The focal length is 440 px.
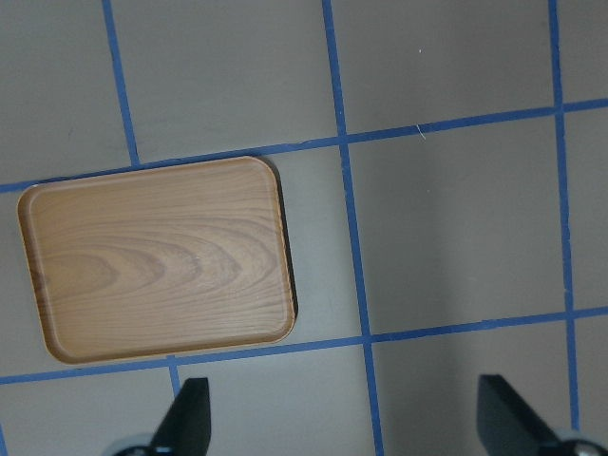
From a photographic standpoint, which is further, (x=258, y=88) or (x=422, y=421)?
(x=422, y=421)

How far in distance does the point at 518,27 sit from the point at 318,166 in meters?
0.264

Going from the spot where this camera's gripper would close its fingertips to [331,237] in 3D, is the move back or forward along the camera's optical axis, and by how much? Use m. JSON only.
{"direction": "forward", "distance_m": 0.359}

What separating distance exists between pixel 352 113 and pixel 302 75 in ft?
0.232

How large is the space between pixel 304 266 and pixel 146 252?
0.622ft

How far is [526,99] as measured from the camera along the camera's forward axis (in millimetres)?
490

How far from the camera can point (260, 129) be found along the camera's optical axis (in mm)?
505

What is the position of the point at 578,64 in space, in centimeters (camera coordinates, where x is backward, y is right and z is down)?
(-48.3, 29.9, -18.2)

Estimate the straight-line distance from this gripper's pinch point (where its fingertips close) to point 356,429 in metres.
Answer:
0.440

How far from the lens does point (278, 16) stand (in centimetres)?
48.7

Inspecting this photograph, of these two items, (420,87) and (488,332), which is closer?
(420,87)

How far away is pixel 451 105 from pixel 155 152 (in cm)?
34.2

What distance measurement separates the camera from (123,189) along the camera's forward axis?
0.518 m

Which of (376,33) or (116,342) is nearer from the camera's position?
(376,33)

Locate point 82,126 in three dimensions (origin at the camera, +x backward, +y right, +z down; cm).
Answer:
(-51.1, -26.0, -12.0)

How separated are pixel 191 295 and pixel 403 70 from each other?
14.13 inches

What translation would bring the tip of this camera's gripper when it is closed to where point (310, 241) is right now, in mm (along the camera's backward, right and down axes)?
(-360, -8, -43)

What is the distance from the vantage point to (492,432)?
0.447ft

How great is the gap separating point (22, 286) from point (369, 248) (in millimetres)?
426

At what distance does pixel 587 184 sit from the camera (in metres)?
0.500

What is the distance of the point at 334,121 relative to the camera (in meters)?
0.500

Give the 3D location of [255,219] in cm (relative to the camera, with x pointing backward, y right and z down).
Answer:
(-51.7, -6.0, -1.2)

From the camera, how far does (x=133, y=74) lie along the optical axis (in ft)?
1.643

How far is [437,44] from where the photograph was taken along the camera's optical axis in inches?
19.09

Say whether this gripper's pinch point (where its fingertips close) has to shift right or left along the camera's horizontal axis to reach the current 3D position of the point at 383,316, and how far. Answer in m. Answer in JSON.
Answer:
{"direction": "right", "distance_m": 0.080}
